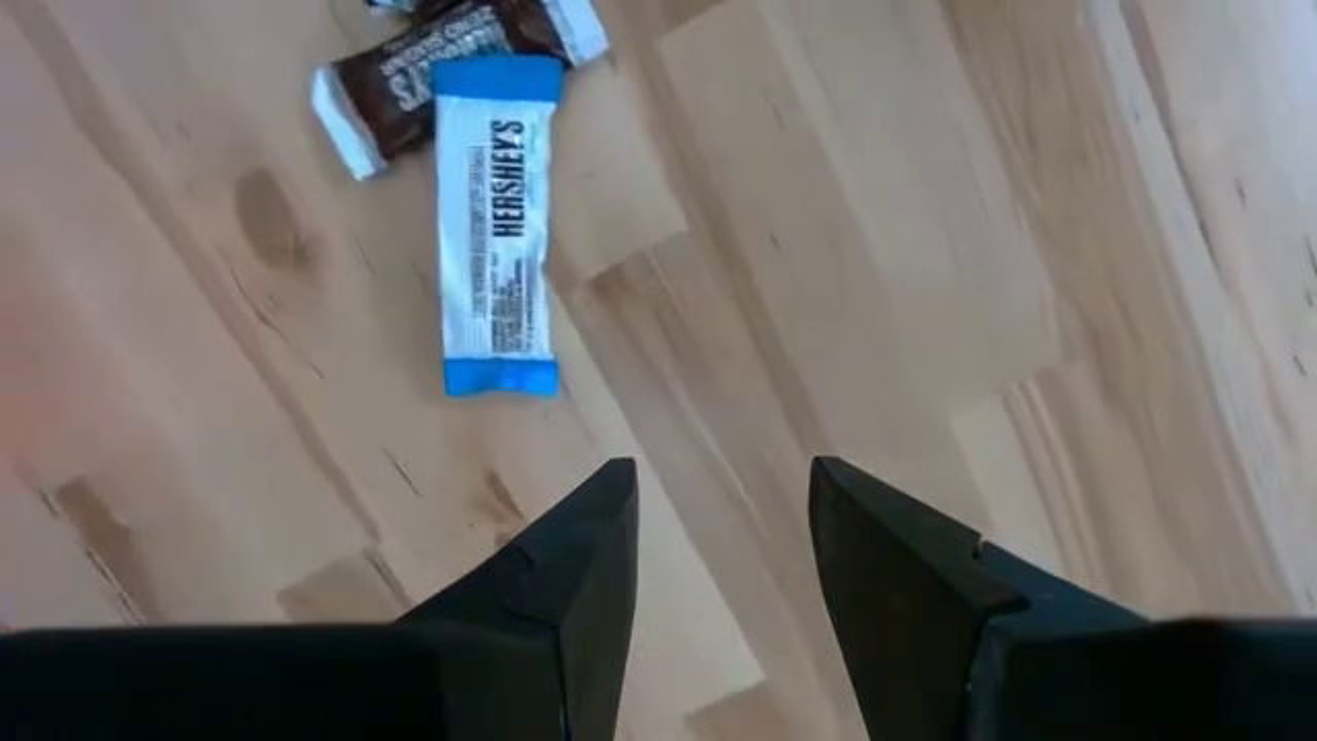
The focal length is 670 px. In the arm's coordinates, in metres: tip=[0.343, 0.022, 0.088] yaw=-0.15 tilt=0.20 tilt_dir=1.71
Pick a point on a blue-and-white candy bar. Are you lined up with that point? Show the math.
Blue-and-white candy bar: pixel (494, 217)
Going straight down, the gripper lands at: (723, 381)
Gap right in the picture ≈ -0.062 m
Gap up in the picture ≈ 0.048 m
Picture right, in the arm's axes = (cos(yaw), sin(yaw)) = (cos(-0.15), sin(-0.15)) = (0.989, -0.149)
Picture up, in the arm's axes = (-sin(yaw), cos(yaw)) = (0.149, 0.989)
Move = gap right * picture right + gap up * picture up = -0.062 * (0.989, -0.149) + 0.048 * (0.149, 0.989) = (-0.054, 0.057) m
Goal = tip + move = (0.343, 0.022) + (-0.054, 0.057) = (0.289, 0.079) m
Distance to move = sqrt((-0.054)^2 + 0.057^2) = 0.079 m
Lined up (within 0.02 m)? 0.079 >= 0.02, so no
